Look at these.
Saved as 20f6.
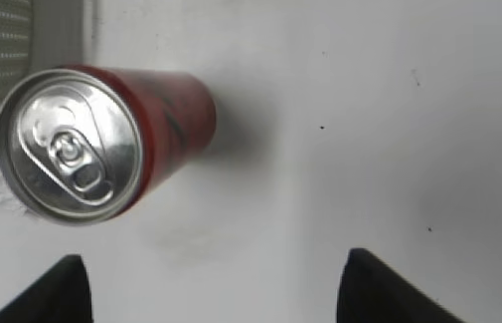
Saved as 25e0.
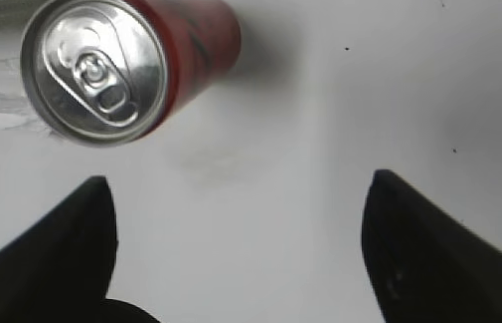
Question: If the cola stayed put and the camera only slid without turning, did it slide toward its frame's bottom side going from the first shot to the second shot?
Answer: Yes

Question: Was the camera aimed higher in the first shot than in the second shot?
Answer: Yes

